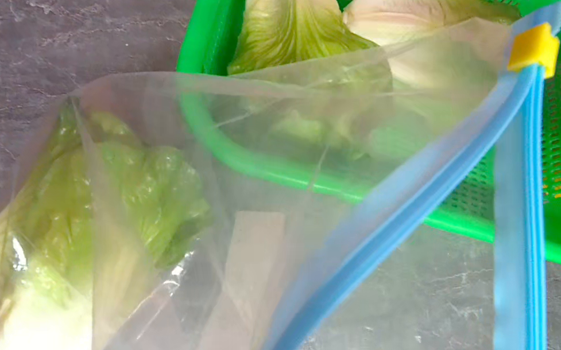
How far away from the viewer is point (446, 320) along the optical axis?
37.5 centimetres

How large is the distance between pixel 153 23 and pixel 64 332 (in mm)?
265

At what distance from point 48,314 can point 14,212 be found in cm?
6.3

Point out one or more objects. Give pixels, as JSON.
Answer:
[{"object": "yellow slider", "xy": [532, 47]}, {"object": "clear zipper bag", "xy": [234, 155]}]

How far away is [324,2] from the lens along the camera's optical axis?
1.044 feet

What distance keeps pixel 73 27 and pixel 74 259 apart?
21.3 centimetres

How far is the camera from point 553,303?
0.417 m

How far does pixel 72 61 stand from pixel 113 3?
7.0 cm

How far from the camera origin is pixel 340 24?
1.019ft

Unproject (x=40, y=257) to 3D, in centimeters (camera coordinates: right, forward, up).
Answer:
(-14.7, 22.4, -4.7)

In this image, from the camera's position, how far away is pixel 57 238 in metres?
0.233

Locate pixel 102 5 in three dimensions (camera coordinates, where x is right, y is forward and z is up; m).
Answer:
(-0.172, 0.353, 0.153)

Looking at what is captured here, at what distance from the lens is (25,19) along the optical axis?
0.326m

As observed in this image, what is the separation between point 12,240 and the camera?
0.220 m

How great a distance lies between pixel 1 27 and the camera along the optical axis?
0.318m
